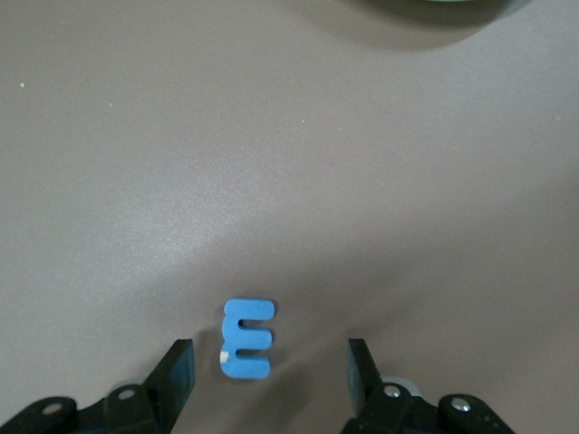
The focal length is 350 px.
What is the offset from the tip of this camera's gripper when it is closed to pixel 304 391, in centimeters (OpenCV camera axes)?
(1.6, 2.3, 1.0)

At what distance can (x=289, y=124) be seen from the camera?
0.187 meters

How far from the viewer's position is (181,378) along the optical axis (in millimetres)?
140

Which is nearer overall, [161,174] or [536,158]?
[161,174]

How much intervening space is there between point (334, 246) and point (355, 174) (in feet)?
0.132

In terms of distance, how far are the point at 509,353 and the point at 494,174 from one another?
0.328 ft

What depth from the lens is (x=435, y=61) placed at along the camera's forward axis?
0.201 m

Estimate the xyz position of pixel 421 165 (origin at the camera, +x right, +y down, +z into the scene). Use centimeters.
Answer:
(7.1, -3.1, 19.4)

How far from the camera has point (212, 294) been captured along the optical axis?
0.173 m

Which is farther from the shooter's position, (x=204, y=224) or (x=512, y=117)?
(x=512, y=117)

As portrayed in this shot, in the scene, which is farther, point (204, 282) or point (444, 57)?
point (444, 57)

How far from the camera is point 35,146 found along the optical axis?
0.170 m

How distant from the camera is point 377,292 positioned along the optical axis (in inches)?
7.24

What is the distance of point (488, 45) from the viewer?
20.6 cm

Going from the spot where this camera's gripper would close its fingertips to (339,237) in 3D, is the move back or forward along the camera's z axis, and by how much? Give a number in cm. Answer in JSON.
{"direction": "forward", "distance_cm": 2.0}

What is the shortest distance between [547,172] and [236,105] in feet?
0.600

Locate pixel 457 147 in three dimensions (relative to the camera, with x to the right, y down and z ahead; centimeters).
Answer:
(9.4, -4.1, 19.8)

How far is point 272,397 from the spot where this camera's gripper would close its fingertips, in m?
0.026

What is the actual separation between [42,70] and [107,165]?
0.190 feet

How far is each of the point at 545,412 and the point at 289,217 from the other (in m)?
0.175

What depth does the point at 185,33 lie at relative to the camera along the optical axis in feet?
0.605

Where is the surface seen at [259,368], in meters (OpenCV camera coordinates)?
(-0.016, 0.071, 0.167)

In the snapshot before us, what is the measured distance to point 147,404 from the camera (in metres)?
0.105

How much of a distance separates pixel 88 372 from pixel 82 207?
0.079 metres

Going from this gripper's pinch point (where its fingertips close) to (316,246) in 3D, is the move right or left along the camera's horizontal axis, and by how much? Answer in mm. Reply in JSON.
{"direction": "right", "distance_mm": 23}
